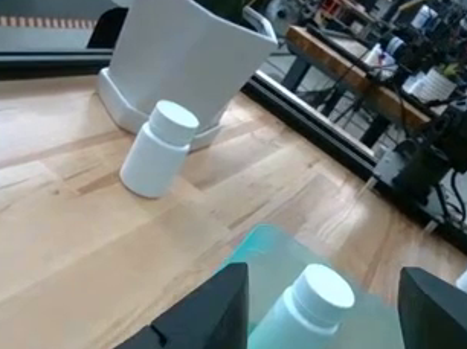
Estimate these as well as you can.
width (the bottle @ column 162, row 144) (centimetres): 4
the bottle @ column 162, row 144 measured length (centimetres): 8
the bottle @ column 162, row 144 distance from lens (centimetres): 38
